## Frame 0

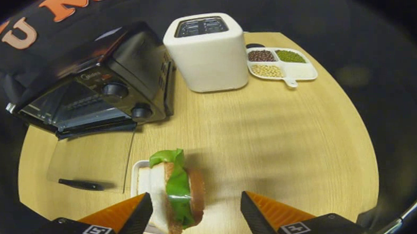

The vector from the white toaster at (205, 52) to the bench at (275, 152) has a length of 0.214 m.
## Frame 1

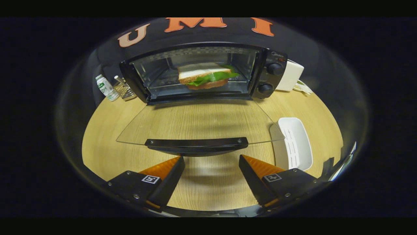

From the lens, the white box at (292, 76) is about 0.249 m away.
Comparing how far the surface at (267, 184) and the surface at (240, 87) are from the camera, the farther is the surface at (240, 87).
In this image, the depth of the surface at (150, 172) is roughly 0.091 m.
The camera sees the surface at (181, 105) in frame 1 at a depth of 0.279 m.
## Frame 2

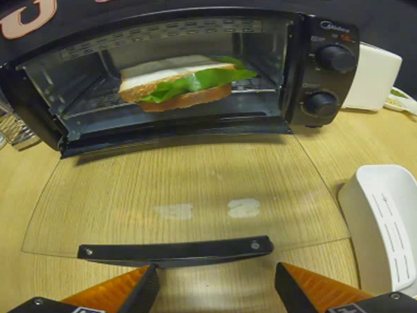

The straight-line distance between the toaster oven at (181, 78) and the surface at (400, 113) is 0.429 m.
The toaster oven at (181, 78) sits 0.194 m from the camera.
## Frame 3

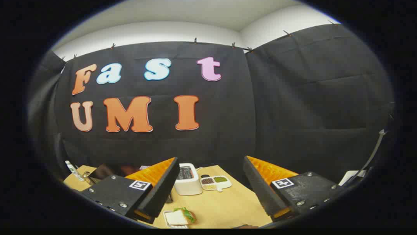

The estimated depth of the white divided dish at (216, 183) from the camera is 0.637 m.
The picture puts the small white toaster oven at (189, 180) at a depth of 0.493 m.
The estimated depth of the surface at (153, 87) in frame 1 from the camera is 0.249 m.
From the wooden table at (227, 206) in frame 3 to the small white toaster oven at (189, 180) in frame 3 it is 0.227 m.
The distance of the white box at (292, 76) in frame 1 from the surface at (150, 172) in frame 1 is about 0.446 m.
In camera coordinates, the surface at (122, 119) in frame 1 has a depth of 0.256 m.
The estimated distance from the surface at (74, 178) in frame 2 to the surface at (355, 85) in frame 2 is 0.416 m.
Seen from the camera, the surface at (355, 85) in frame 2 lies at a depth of 0.278 m.
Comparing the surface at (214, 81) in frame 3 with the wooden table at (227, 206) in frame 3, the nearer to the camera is the wooden table at (227, 206) in frame 3.
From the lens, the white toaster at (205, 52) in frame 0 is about 0.254 m away.
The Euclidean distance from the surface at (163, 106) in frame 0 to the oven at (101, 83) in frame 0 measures 0.123 m.
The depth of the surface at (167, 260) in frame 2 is 0.169 m.
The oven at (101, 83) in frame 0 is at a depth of 0.190 m.
